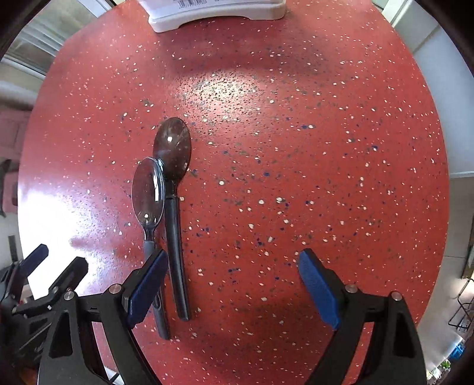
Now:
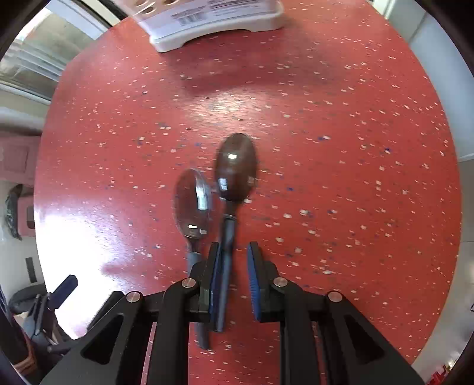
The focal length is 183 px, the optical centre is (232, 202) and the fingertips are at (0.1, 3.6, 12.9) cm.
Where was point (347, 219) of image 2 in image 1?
[325, 212]
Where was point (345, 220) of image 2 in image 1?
[323, 213]
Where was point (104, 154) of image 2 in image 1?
[88, 128]
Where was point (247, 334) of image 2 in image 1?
[213, 324]
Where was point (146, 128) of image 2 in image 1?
[131, 105]
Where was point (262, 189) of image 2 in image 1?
[237, 172]
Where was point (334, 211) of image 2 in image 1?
[312, 202]
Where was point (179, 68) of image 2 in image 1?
[173, 48]
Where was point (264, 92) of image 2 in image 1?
[252, 76]
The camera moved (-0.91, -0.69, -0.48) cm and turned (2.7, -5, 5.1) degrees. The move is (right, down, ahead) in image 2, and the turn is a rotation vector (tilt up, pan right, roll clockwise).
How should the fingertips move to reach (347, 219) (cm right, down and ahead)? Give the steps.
Same point in image 1: (325, 212)
Lens distortion: too large to triangulate
Depth ≈ 12.5 cm
Right of the camera ≈ 9.2 cm
Down from the camera ≈ 1.3 cm
From the fingertips = (right, down, depth) - fingertips = (9.2, 1.3, 12.5) - (0.1, 3.6, 12.9) = (9.1, -2.3, -0.4) cm
If I closed now, would that point be between the fingertips? no
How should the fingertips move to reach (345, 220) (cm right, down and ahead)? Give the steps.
Same point in image 1: (323, 213)
Lens distortion: too large to triangulate
Depth ≈ 12.6 cm
Right of the camera ≈ 9.1 cm
Down from the camera ≈ 1.4 cm
From the fingertips = (right, down, depth) - fingertips = (9.1, 1.4, 12.6) - (0.1, 3.6, 12.9) = (9.0, -2.2, -0.3) cm
If I closed now, would that point be between the fingertips? no
